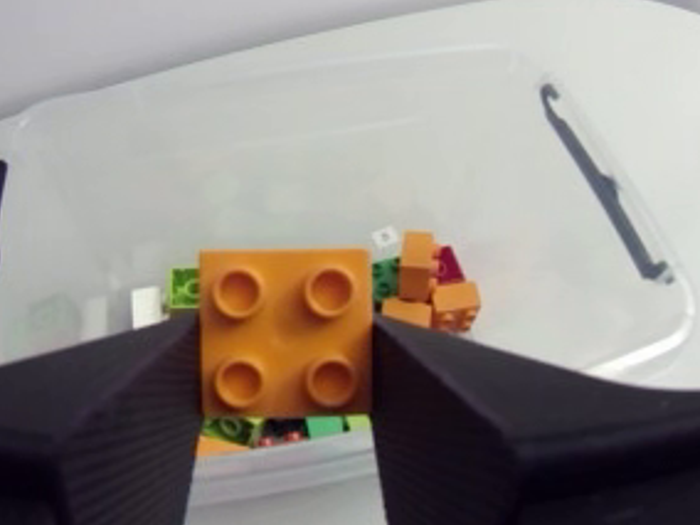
Which is farther from the spot the photo was taken from, the surface at [634, 166] or the surface at [607, 205]?
the surface at [634, 166]

In the actual world, the surface at [607, 205] is how far from the surface at [227, 114] (mm)? Roughly is fine.
193 millimetres

Tell me how far into the scene the surface at [166, 178] sits, measured from the camera. Measure in mm. Roughly is fine.
287 millimetres

Who's farther from the camera here, the surface at [227, 114] or the surface at [314, 479]?
the surface at [227, 114]

If I'm looking through this camera, how far away is the surface at [415, 279] (mm)? Roughly is fine.
350 millimetres

Please estimate how far the surface at [476, 329] lies from the surface at [166, 178]. Measure in mm. Roughly is fine.
226 millimetres

